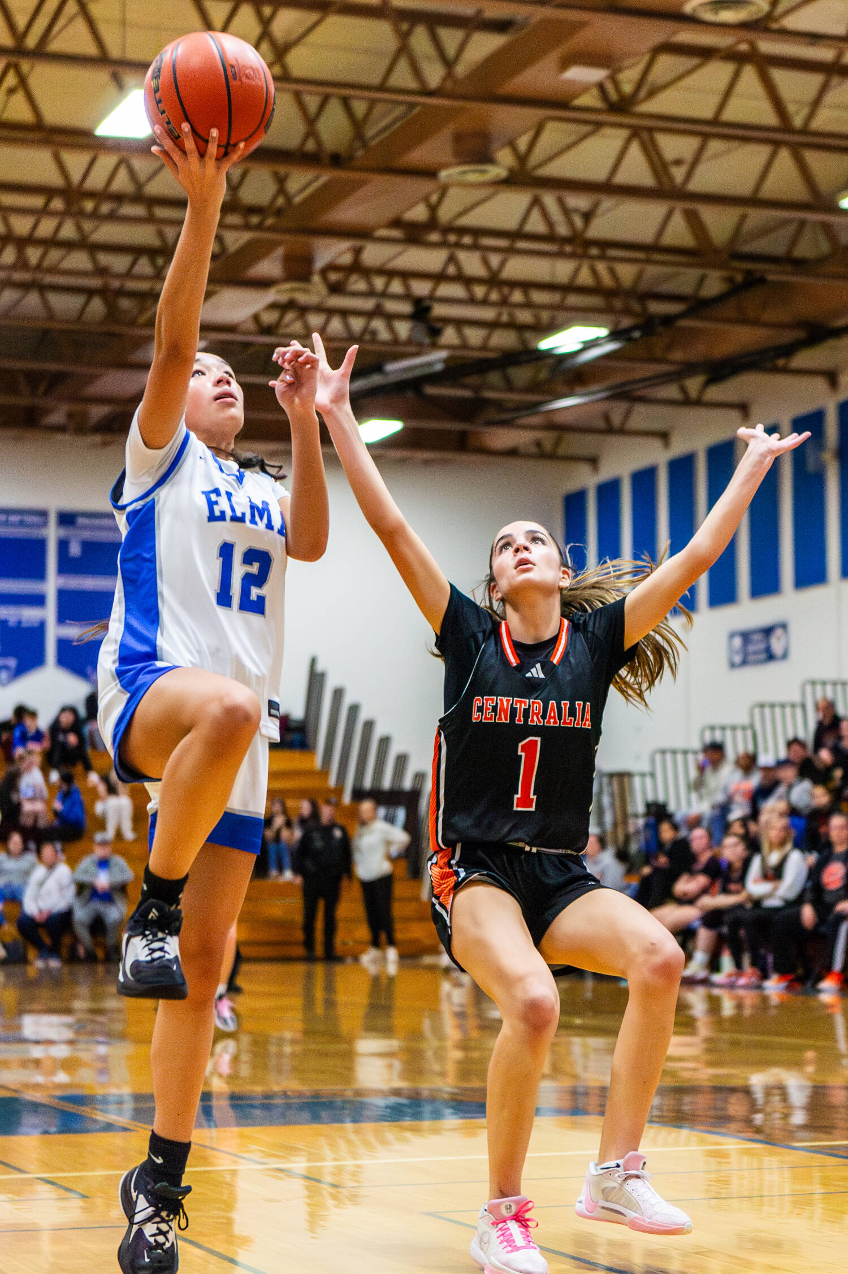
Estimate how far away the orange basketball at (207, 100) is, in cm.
334.8
